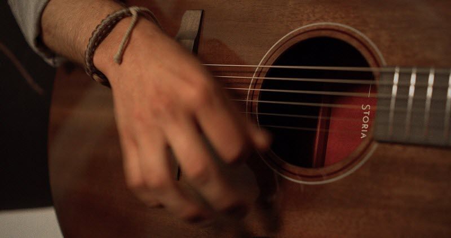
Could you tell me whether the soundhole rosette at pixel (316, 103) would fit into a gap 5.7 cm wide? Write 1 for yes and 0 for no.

0

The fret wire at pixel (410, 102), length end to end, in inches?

About 1.8 in.

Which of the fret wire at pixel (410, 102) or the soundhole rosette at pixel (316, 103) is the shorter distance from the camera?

The fret wire.

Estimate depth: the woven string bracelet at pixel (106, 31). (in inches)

About 15.6 in.

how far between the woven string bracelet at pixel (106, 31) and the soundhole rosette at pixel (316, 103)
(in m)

About 0.195 m.

